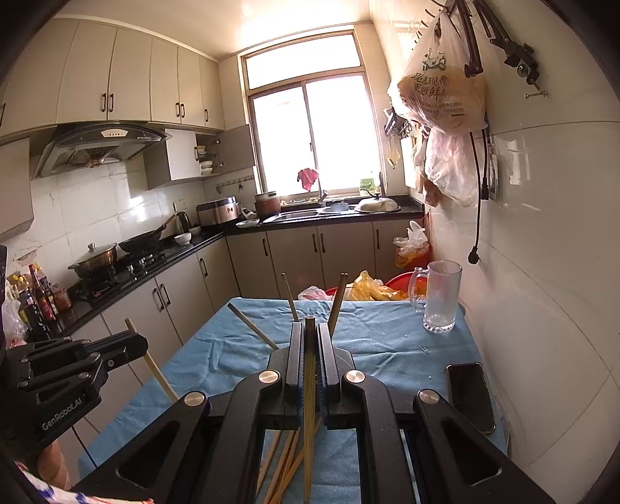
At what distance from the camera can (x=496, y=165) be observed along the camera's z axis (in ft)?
1.319

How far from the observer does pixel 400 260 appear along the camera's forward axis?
4.278 ft

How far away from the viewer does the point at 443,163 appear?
58.0cm

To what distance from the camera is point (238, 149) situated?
6.661ft

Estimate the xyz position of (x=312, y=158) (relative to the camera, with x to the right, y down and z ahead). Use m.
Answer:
(0.064, -1.003, 2.027)

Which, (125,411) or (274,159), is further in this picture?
(274,159)

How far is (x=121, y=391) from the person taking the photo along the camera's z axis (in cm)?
78.0

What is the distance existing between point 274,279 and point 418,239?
1101mm

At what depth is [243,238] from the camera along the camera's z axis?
69.05 inches

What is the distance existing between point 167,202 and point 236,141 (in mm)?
871

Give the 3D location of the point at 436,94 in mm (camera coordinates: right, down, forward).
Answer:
(305, -404, 380)

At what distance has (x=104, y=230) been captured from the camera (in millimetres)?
1193

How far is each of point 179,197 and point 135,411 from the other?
6.726ft

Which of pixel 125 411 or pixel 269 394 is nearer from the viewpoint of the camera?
pixel 269 394

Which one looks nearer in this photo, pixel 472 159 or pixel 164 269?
pixel 472 159

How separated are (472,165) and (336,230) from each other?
1.080 m

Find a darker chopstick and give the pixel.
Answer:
(308, 406)

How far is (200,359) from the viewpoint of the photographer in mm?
508
